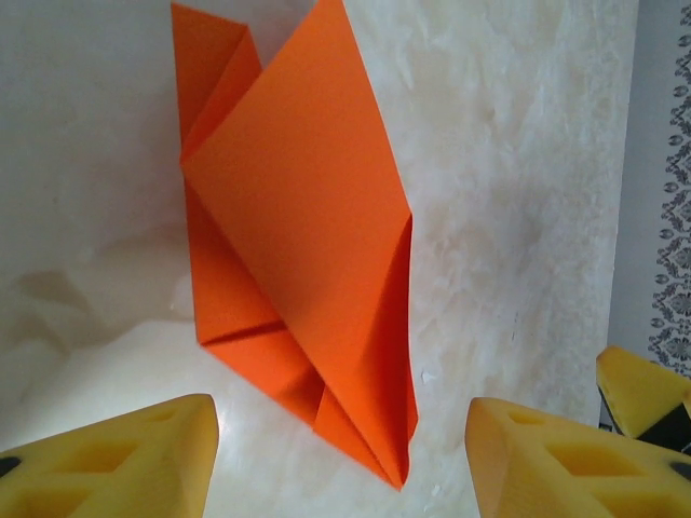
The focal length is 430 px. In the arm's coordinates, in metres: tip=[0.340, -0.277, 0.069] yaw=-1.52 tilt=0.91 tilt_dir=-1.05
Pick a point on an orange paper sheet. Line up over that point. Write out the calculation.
Orange paper sheet: at (300, 220)
Going straight down, the gripper lands at: (211, 365)
Offset right in the picture ≈ 0.024 m
Offset up in the picture ≈ 0.044 m
Picture right, in the arm's axes = (cos(yaw), sin(yaw)) = (cos(-1.52), sin(-1.52)) = (0.051, -0.999)
Picture up, in the arm's axes = (-sin(yaw), cos(yaw)) = (0.999, 0.051)
Move = offset right · picture right + offset up · picture up = 0.024 · (0.051, -0.999) + 0.044 · (0.999, 0.051) = (0.045, -0.022) m
Target = tip + move = (0.340, -0.277) + (0.045, -0.022) = (0.385, -0.299) m
Length of the move = √(0.045² + (-0.022)²) = 0.050 m
Already lined up (within 0.02 m)? 0.050 ≥ 0.02, so no
